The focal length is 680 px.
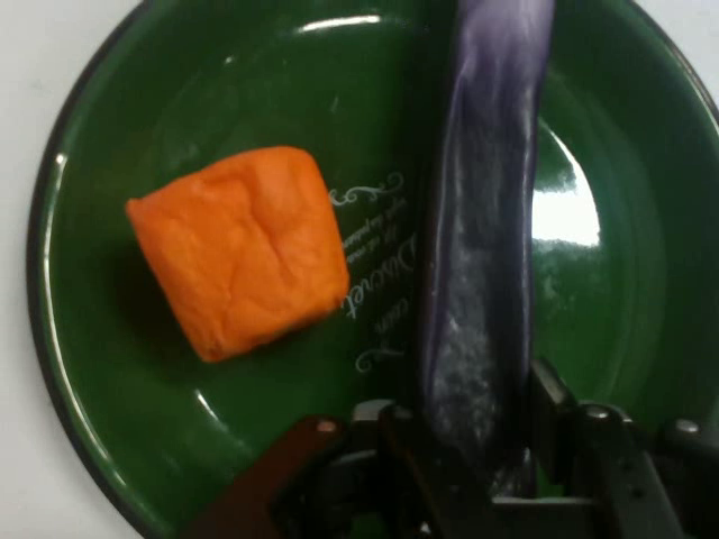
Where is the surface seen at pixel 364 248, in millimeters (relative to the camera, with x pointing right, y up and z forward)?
(1, 7, 234)

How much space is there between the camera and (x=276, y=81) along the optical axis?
0.766 ft

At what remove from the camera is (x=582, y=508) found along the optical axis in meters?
0.107

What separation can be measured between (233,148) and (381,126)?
0.052 m

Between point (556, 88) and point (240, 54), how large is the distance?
11.0 cm

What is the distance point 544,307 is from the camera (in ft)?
0.786

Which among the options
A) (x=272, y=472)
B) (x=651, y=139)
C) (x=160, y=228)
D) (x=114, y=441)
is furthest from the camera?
(x=651, y=139)

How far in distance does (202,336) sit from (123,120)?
80mm

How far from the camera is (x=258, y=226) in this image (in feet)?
0.575

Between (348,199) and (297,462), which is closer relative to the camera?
(297,462)

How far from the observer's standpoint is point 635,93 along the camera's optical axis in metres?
0.232

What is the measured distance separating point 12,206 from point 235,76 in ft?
0.284

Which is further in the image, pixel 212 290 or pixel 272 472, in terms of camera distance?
pixel 212 290

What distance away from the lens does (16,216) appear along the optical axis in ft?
0.757

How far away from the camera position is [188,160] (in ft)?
0.749

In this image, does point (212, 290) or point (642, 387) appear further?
point (642, 387)

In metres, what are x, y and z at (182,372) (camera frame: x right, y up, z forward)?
(-0.058, -0.034, 0.223)

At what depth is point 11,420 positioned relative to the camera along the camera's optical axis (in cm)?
22.4

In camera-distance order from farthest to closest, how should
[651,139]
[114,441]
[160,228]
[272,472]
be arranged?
[651,139] → [114,441] → [160,228] → [272,472]

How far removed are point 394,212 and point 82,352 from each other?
0.109m

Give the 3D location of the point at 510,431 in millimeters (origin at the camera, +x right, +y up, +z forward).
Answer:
(39, -42, 176)

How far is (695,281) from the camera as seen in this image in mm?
232

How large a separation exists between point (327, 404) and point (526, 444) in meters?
0.076
